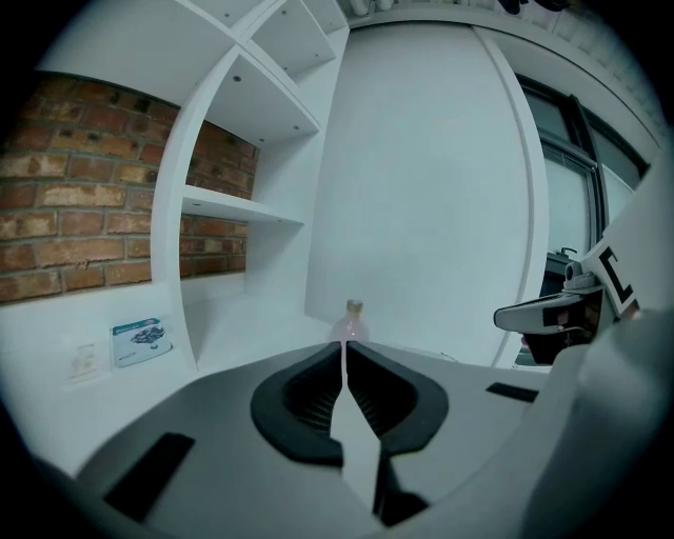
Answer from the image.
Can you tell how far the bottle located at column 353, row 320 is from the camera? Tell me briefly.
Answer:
11.3 inches, roughly.
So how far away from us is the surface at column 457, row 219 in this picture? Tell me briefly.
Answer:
Approximately 19.2 inches.
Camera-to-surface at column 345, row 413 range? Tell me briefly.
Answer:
Approximately 6.2 inches.
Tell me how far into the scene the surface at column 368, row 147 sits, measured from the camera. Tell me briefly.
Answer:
Roughly 23.1 inches from the viewpoint.
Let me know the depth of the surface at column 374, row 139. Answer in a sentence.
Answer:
It's roughly 22.5 inches from the lens.
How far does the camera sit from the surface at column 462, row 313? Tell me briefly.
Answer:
Maybe 19.8 inches.
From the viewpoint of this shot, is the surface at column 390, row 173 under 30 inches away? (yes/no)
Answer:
yes
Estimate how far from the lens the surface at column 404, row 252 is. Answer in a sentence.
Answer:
It's about 22.7 inches away.
